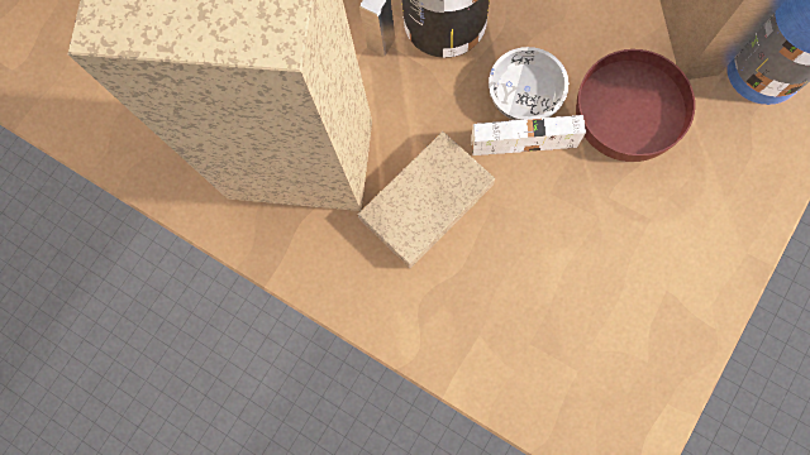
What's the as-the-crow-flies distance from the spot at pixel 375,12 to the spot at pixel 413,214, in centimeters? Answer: Around 15 centimetres.
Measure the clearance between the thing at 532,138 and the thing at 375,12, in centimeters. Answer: Around 10 centimetres.
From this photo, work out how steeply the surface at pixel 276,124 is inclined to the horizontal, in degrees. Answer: Around 90°.
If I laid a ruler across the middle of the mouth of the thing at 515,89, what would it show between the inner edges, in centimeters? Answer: Around 5 centimetres.
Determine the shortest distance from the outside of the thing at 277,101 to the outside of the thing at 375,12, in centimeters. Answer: Around 6 centimetres.
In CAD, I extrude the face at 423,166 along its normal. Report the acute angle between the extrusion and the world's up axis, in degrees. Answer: Around 0°.
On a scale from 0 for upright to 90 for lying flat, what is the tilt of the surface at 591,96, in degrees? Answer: Around 90°.
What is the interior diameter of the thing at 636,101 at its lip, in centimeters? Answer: Around 8 centimetres.
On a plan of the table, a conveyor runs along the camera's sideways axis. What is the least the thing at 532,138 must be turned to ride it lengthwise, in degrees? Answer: Around 4°.
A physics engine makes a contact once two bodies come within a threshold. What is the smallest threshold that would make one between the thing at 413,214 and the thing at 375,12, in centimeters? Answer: Around 8 centimetres.
